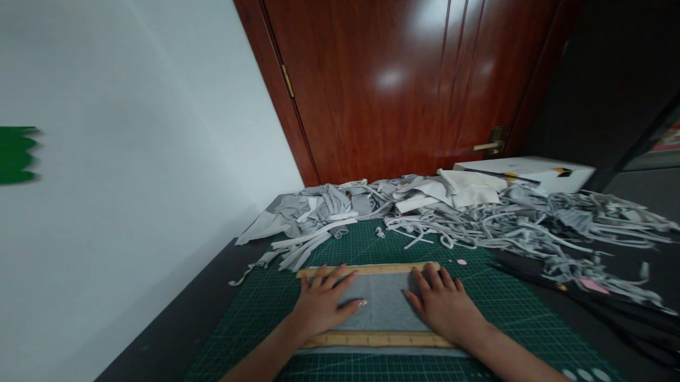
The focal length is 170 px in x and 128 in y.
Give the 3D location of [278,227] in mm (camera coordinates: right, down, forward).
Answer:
(-201, 163, 571)

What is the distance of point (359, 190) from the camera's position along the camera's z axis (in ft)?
2.26

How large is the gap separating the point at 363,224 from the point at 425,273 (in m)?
0.25

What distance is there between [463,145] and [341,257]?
84.1 cm

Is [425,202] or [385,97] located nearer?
[425,202]

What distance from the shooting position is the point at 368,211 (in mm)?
622

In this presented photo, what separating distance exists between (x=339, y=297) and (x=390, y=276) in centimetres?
12.2

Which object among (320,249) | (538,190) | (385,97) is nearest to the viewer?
(320,249)

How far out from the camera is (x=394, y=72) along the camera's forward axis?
63.6 centimetres

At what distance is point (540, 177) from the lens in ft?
1.78

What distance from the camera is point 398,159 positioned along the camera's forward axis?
2.761 ft

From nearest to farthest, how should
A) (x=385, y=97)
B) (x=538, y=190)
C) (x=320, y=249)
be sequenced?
(x=320, y=249), (x=538, y=190), (x=385, y=97)

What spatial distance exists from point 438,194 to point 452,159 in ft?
1.50

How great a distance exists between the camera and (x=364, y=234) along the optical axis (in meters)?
0.51

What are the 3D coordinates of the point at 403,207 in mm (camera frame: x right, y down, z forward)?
(201, 68, 528)

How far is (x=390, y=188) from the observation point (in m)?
0.66

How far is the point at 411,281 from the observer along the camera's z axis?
1.137 ft

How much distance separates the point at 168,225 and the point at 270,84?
1.01m

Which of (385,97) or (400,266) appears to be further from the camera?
(385,97)

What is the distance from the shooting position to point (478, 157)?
2.622ft

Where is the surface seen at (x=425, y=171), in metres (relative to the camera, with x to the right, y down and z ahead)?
(0.443, -0.138, 0.860)

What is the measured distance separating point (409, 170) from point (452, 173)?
1.014ft

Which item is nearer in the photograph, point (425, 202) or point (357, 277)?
point (357, 277)
